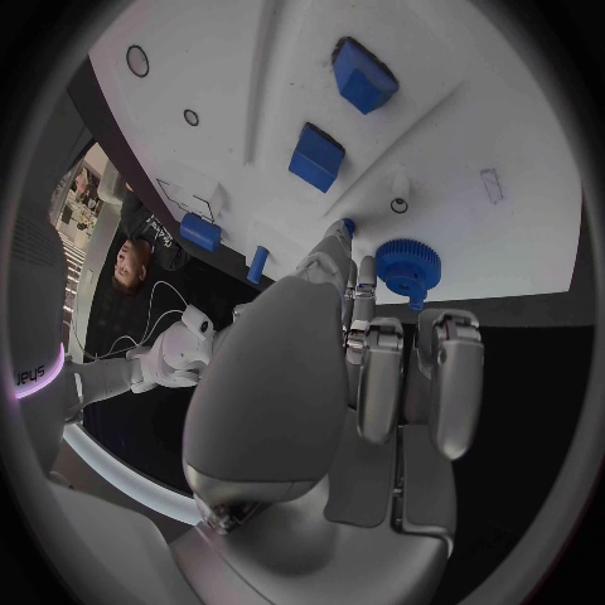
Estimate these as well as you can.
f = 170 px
Input: Point to a small blue peg, then give the depth in centimetres.
Output: column 349, row 227, 12.1cm
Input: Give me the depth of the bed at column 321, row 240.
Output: This image doesn't seem to have a bed in it.
Input: In this picture, how far from the camera is the spot at pixel column 219, row 156?
Output: As far as I can tell, the spot at pixel column 219, row 156 is 9.9cm from the camera.
